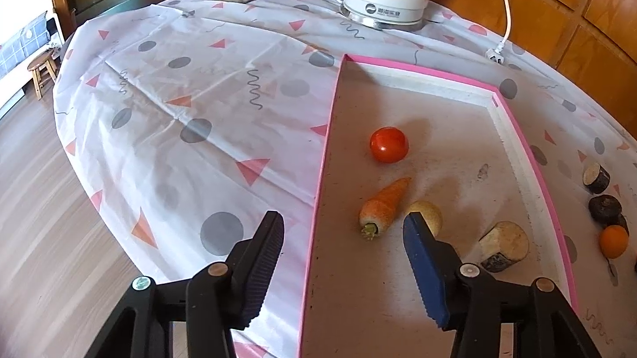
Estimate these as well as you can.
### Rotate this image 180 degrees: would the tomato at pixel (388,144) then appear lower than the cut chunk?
yes

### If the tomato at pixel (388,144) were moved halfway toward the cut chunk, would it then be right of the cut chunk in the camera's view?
no

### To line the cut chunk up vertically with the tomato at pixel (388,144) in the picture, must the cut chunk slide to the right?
no

